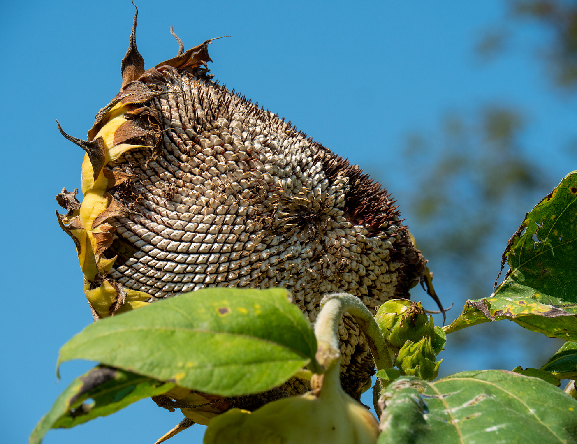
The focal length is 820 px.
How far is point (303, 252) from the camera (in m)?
0.508
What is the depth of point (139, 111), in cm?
51.8
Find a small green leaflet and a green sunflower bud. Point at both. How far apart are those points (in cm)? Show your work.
Small green leaflet: pixel (205, 341), depth ≈ 33.5 cm
Green sunflower bud: pixel (402, 322), depth ≈ 46.9 cm
Difference in the image plane ≈ 10.0 cm
Depth difference = 46.9 - 33.5 = 13.4 cm
Straight-line distance = sqrt(difference in the image plane^2 + depth difference^2) = sqrt(10.0^2 + 13.4^2) = 16.7 cm
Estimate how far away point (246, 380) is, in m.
0.332
